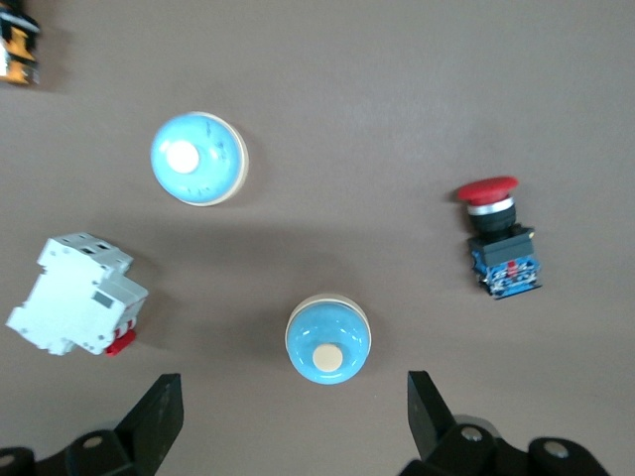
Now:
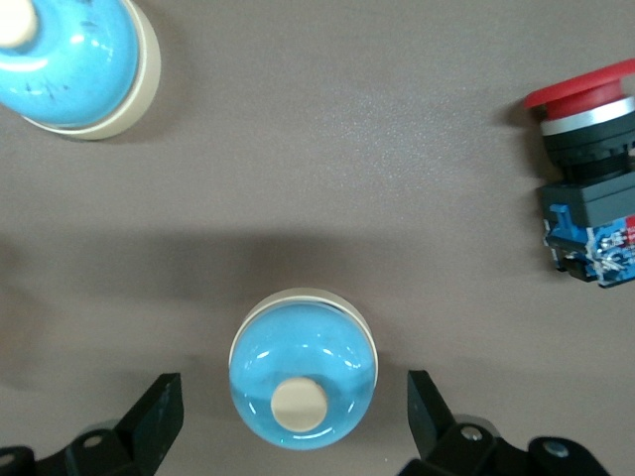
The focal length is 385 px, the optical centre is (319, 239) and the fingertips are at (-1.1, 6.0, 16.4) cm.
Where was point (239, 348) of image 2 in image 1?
[293, 327]
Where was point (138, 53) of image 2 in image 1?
[240, 163]
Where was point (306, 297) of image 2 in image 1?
[331, 300]
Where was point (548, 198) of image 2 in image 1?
[472, 247]
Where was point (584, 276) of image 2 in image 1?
[489, 292]
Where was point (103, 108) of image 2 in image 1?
[221, 193]
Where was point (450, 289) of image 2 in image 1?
[415, 295]
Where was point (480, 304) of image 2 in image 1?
[433, 305]
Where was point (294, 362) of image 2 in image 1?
[324, 335]
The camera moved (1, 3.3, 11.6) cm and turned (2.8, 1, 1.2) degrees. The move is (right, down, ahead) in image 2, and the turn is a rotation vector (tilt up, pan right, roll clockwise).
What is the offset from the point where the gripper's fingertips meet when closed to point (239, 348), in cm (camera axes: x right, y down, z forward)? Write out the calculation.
Match in image 1: (293, 327)
Lens distortion: small
With the camera's turn undone = (293, 327) rotated by (-2.8, -1, -1.2) degrees = (288, 348)
Disparity in x = 288 - 239 = 49 px
Pixels from centre = 288 - 319 = -31 px
Depth = (focal length · move right - pixels from centre · move ahead) / disparity = (385 · 1 - (-31) · 11.6) / 49 = (385 - (-359.6)) / 49 = 744.6 / 49 = 15.2 cm
Right of the camera = (x - centre x) · depth / focal length = (239 - 319) · 15.2 / 385 = -3.2 cm
Down from the camera = (y - centre y) · depth / focal length = (348 - 239) · 15.2 / 385 = 4.3 cm
Offset = (right, down, depth) - fingertips = (-3.2, 4.3, 15.2) - (-1.1, 6.0, 16.4) = (-2.1, -1.7, -1.2) cm
Between the fingers? maybe
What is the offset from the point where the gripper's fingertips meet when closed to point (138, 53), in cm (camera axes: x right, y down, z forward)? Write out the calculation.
Match in image 1: (240, 163)
Lens distortion: small
With the camera's turn undone = (240, 163) rotated by (-2.8, -1, -1.2) degrees = (232, 184)
Disparity in y = 184 - 53 = 131 px
Pixels from centre = 184 - 239 = -55 px
Depth = (focal length · move down - pixels from centre · move ahead) / disparity = (385 · 3.3 - (-55) · 11.6) / 131 = (1270.5 - (-638)) / 131 = 1908.5 / 131 = 14.6 cm
Right of the camera ≈ -7.0 cm
Down from the camera ≈ -7.2 cm
Offset = (right, down, depth) - fingertips = (-7.0, -7.2, 14.6) - (-1.1, 6.0, 16.4) = (-5.9, -13.2, -1.8) cm
Between the fingers? no
